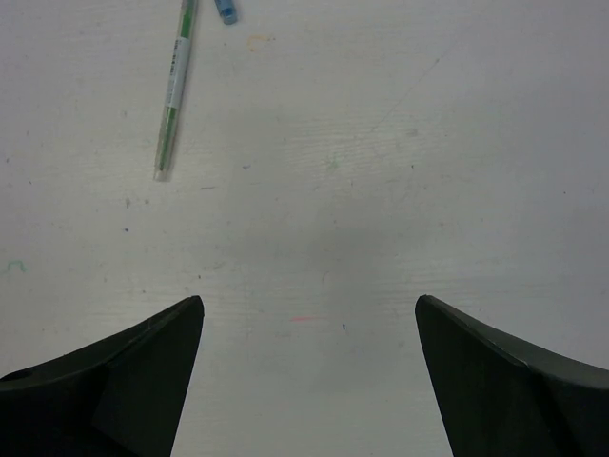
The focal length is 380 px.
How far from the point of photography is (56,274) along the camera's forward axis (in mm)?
290

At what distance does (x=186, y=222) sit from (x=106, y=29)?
0.152 m

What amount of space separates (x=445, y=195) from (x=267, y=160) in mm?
128

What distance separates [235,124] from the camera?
0.268 metres

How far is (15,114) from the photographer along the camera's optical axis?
0.281 m

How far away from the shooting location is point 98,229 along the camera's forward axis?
0.284m

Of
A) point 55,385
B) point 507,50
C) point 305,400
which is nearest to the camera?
point 55,385

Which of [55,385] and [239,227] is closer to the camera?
[55,385]

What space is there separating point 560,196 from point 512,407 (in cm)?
22.4

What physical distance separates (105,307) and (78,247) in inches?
2.02

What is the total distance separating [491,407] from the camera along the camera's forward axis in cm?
8.9

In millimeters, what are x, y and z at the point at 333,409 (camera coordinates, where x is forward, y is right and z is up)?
(281, 16, -132)

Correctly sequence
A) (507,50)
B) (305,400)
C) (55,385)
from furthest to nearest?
(305,400), (507,50), (55,385)

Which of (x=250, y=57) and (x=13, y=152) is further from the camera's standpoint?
(x=13, y=152)

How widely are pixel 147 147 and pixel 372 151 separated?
0.539ft

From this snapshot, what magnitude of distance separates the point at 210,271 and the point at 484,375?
22.1 centimetres

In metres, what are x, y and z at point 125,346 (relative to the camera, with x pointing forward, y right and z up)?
(0.091, -0.046, -0.027)

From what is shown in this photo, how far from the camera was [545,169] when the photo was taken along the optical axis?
25.3 cm

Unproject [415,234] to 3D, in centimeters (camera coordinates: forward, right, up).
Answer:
(26.4, 7.3, 0.0)

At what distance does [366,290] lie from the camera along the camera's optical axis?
0.888 feet

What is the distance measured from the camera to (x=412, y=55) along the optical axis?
0.254 meters

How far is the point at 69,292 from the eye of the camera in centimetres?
29.0

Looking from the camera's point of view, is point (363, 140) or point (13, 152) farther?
point (13, 152)
